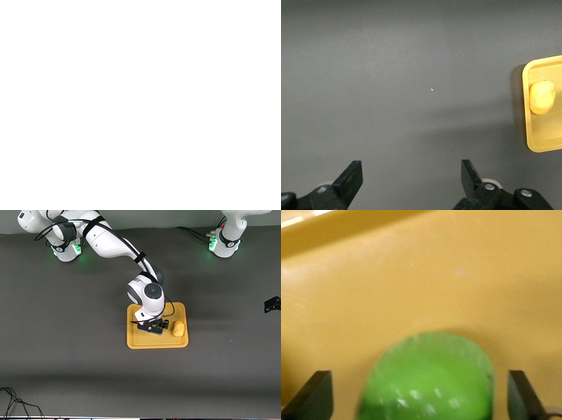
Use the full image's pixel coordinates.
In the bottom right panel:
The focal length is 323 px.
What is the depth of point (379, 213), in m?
0.19
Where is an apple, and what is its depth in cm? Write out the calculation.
Position in the image: (424, 397)
Edge pixels: (360, 400), (494, 400)
Size in pixels = 494 - 360 = 134 px
Real size ~ 6.0 cm
Depth = focal length * real size / size in pixels = 323 * 6.0 / 134 = 14.5 cm
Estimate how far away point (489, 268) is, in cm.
19.0
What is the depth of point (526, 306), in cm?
18.8
